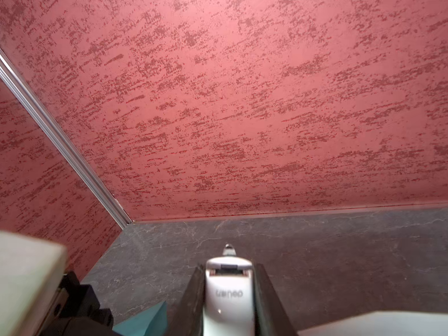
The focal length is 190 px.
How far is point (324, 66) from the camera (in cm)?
33.4
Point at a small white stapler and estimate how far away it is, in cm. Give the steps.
Position in the image: (228, 297)
Endpoints: (205, 294), (253, 294)
Span in pixels = 253 - 205 = 48 px
True span ~ 1.9 cm
Distance = focal length * true span / span in pixels = 190 * 1.9 / 48 = 7.5 cm
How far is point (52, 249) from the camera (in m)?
0.064
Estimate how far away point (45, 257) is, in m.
0.062
